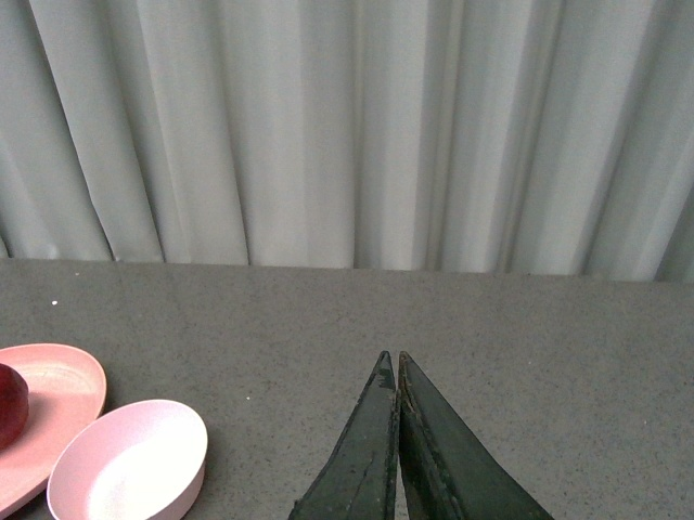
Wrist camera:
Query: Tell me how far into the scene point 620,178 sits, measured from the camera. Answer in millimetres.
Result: 651 mm
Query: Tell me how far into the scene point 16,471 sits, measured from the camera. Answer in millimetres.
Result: 394 mm
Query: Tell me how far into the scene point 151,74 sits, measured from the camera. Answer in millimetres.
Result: 541 mm
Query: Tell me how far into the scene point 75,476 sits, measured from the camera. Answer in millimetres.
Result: 349 mm
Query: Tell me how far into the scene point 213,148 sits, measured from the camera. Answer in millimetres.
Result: 599 mm
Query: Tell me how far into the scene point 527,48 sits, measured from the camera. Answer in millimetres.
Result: 530 mm
